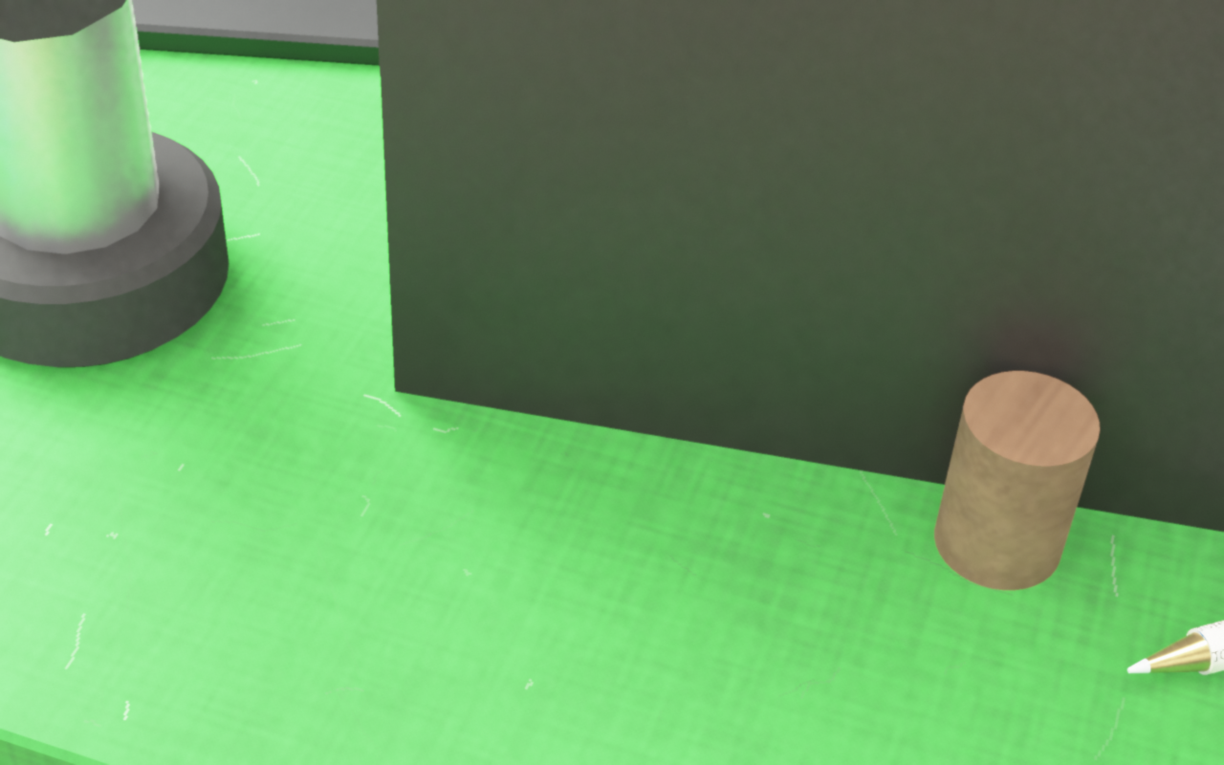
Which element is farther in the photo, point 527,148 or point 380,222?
point 380,222

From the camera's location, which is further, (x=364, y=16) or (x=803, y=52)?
(x=364, y=16)

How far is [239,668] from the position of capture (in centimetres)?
54.2

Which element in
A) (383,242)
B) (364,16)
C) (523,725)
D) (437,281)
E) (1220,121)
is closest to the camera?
(1220,121)

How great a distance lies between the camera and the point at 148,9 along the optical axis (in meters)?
0.759

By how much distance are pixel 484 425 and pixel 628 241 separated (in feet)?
0.290

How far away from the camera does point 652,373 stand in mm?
598

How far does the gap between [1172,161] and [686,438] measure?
0.180 meters

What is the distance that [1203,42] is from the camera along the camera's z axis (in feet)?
1.589

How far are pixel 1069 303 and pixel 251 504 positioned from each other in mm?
251

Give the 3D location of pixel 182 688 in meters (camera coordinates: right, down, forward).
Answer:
(-0.120, 0.085, 0.536)

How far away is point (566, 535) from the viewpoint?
58.4 cm

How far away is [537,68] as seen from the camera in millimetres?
529

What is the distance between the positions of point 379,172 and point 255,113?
6.0cm

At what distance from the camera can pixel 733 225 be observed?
55.2 cm

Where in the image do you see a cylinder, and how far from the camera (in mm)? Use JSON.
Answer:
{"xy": [1015, 479], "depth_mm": 544}

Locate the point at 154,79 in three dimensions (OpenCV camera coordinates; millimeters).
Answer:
(-177, -117, 745)

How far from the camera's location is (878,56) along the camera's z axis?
506 mm
